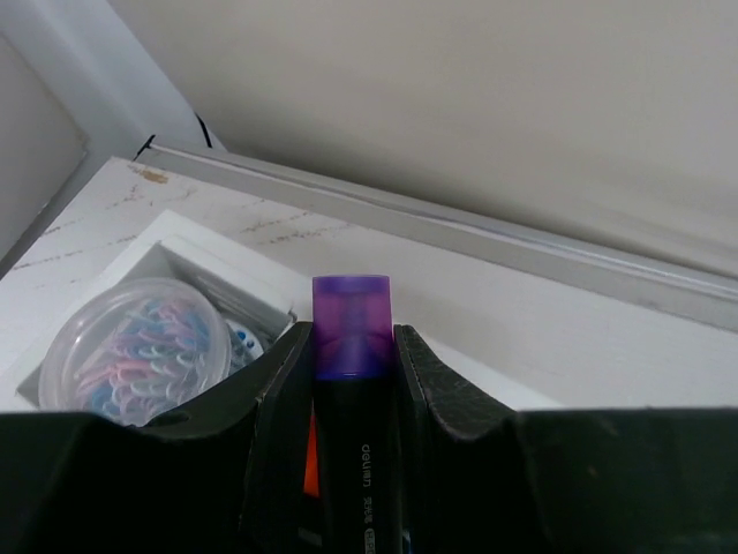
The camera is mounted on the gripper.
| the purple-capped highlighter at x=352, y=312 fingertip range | 0.7 inches |
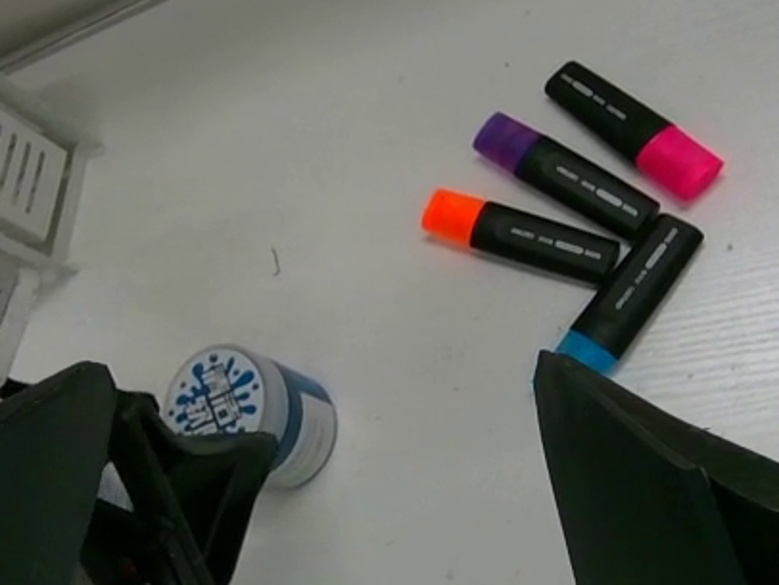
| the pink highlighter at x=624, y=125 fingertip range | 11.5 inches |
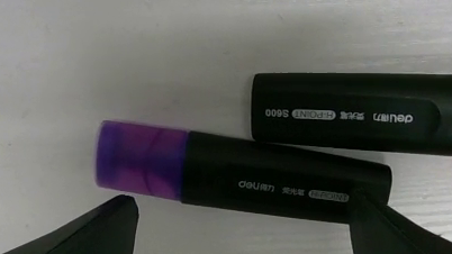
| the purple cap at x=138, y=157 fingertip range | 1.6 inches |
